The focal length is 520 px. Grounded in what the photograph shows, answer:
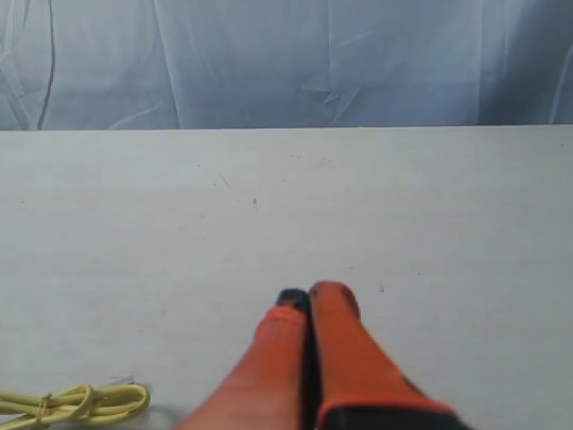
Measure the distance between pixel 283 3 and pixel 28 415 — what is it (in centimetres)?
57.8

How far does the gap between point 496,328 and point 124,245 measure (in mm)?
344

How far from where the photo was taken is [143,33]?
763 millimetres

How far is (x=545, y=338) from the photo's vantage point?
15.78 inches

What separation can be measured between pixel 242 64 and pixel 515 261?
485 millimetres

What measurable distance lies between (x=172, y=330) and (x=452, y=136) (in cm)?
43.9

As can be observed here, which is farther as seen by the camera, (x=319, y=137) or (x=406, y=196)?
(x=319, y=137)

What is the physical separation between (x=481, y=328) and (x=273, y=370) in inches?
14.47

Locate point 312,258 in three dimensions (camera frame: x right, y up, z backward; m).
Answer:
(0.024, -0.040, -0.489)

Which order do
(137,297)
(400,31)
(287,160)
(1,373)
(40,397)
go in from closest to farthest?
(40,397), (1,373), (137,297), (287,160), (400,31)

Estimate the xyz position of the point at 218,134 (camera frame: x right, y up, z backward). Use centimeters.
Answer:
(-9.3, 10.9, -70.7)

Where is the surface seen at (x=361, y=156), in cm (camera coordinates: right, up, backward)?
(9.3, 7.2, -64.2)

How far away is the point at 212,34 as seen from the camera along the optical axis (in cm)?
75.1

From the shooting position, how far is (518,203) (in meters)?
0.546

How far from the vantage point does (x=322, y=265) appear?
480 millimetres

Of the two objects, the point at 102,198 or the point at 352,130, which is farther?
the point at 352,130

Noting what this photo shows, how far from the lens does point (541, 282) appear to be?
44.8 centimetres

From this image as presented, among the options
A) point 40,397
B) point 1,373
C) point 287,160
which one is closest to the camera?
point 40,397

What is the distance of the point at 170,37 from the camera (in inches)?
29.99

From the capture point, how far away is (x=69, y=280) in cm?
48.1

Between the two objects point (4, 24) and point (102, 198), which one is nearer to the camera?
point (102, 198)

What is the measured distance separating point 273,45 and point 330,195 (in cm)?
29.4

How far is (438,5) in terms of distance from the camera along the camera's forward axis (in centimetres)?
69.3
